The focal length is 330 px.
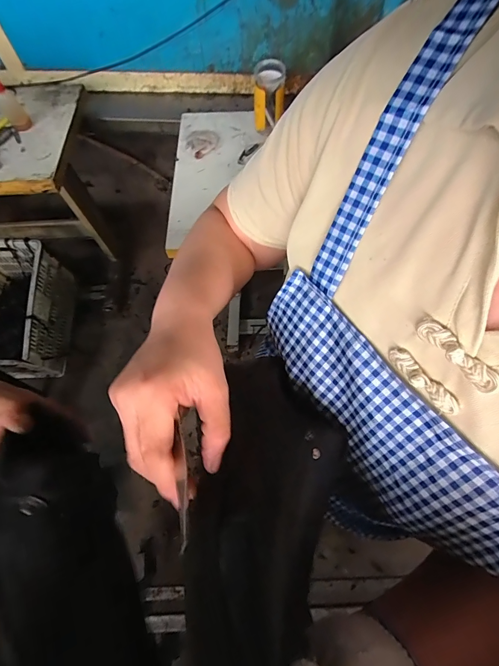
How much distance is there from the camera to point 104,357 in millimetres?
1664

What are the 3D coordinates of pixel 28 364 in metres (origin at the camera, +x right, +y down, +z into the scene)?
(-0.910, 0.131, 1.368)

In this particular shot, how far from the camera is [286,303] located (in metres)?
0.287

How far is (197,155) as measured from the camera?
3.337 ft

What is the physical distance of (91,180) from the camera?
2.231 meters

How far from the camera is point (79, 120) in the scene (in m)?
1.136

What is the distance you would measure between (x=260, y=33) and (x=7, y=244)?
133.5 centimetres

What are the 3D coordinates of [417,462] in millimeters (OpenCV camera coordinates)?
(116, 90, 230)

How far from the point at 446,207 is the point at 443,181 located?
0.016 metres

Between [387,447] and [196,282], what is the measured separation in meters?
0.205

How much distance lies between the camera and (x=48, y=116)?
1098mm

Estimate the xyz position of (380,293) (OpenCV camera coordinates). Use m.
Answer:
(0.088, -0.027, 0.223)

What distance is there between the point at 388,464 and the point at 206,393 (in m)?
0.145

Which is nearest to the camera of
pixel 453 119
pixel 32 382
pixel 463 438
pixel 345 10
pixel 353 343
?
pixel 453 119

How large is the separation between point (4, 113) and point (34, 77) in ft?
0.737

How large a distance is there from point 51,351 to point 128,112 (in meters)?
1.053

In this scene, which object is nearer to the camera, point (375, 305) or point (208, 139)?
point (375, 305)

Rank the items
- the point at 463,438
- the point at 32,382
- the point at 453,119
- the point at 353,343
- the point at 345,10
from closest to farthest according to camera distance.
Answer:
the point at 453,119, the point at 463,438, the point at 353,343, the point at 345,10, the point at 32,382

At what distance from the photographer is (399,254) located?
21.0 centimetres

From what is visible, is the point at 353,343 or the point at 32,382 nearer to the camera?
the point at 353,343

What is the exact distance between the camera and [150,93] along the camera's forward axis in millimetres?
1253

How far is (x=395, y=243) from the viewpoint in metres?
0.211
